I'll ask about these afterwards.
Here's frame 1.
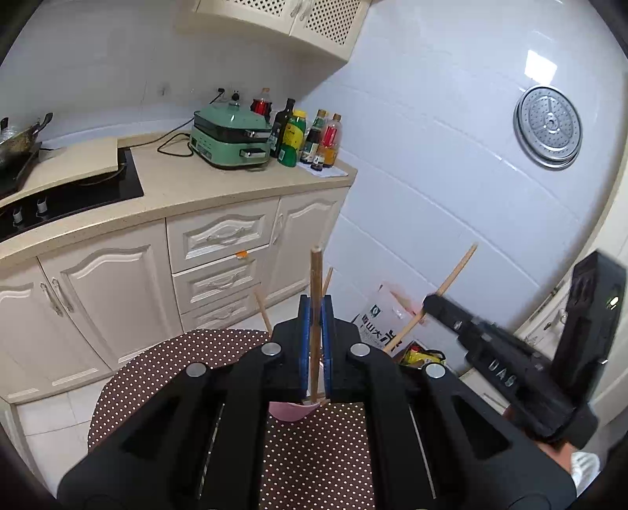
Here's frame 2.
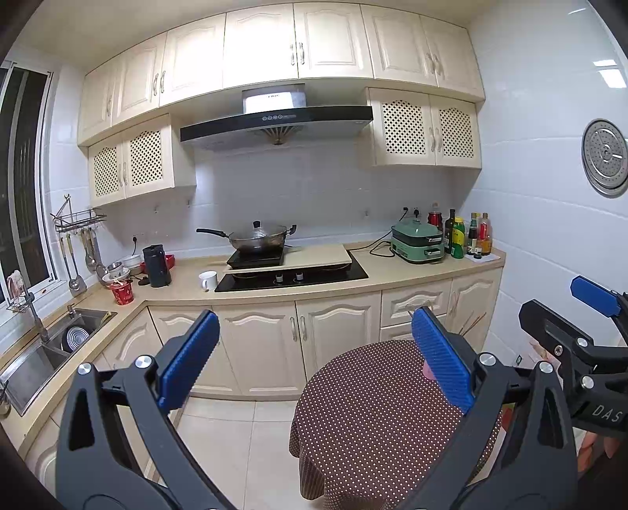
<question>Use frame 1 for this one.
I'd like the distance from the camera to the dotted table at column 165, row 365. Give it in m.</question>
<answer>0.309m</answer>
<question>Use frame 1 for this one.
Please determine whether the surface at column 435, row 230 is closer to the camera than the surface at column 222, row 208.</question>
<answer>No</answer>
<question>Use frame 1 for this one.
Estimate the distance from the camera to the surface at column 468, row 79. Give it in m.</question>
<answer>0.601m</answer>
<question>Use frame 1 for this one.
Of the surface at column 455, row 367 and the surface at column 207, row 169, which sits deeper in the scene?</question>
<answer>The surface at column 455, row 367</answer>
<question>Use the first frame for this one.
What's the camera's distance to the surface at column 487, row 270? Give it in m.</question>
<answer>0.751m</answer>
